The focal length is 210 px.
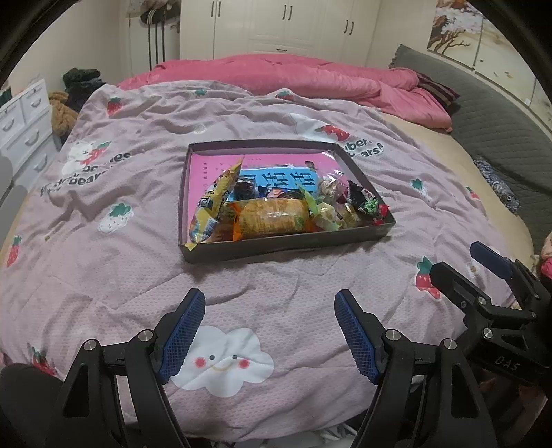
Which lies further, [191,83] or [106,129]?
[191,83]

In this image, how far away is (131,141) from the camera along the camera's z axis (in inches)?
13.52

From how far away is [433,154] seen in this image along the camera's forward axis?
0.492 metres

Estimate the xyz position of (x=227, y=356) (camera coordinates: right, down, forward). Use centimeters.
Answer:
(-4.3, 11.7, 18.0)

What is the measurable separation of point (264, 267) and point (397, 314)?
0.584 ft

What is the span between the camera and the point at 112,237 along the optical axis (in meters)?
0.230

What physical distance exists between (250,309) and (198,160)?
274 mm

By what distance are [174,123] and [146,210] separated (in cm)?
24.9

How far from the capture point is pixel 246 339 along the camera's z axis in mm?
194

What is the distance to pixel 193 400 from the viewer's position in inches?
5.76

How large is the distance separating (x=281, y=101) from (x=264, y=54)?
92.3cm

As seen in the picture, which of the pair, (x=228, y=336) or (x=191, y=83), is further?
(x=191, y=83)

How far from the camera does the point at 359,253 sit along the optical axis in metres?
0.278

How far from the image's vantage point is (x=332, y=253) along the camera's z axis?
0.904 ft

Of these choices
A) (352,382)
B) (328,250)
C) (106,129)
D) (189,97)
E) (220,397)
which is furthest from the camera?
(189,97)

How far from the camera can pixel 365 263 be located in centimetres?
26.8

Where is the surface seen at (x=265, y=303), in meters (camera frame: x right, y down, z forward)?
(-0.006, 0.072, 0.220)

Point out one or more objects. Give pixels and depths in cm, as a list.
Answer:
- long orange pack (272, 216): 23.5 cm
- dark shallow tray (283, 244): 25.0 cm
- blanket (103, 275): 19.9 cm
- pink quilt (310, 79): 65.8 cm
- blue card (276, 179): 34.5 cm
- pink sheet (214, 165): 34.9 cm
